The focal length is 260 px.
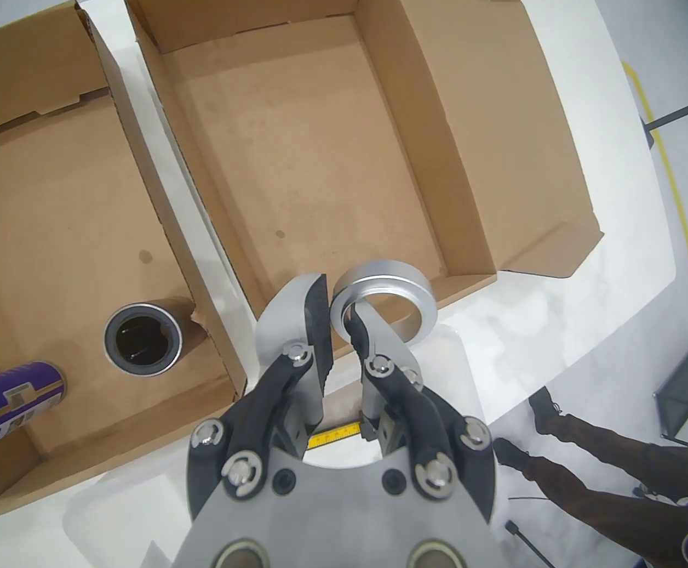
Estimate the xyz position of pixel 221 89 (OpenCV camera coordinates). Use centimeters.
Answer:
(-11.7, -18.4, 24.4)

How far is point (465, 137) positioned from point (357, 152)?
10.4 cm

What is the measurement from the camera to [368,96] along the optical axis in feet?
0.922

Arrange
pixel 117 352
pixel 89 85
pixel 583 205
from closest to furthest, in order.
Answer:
1. pixel 117 352
2. pixel 89 85
3. pixel 583 205

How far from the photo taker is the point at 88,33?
0.171m

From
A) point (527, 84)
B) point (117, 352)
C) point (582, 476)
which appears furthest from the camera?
point (582, 476)

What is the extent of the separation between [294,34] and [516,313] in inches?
16.00

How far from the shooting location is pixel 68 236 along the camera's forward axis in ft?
0.694

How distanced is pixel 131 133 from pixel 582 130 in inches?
21.51

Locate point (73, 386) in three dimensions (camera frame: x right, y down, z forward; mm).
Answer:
(-243, 91, 210)

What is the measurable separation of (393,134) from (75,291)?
344 mm

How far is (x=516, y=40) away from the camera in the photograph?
0.331 m

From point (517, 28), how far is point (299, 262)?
42.9 cm

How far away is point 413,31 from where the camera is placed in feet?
0.734

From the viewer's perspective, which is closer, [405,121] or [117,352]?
[117,352]

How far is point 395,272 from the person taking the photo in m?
0.121

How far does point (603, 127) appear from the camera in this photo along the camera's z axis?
380 mm

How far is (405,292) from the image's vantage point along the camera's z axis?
0.399 ft

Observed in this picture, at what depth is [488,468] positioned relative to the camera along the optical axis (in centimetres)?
6.3

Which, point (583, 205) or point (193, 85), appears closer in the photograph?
point (193, 85)

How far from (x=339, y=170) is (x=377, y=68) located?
0.118 meters

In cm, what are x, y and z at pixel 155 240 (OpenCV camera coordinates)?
(-17.0, -4.0, 23.0)
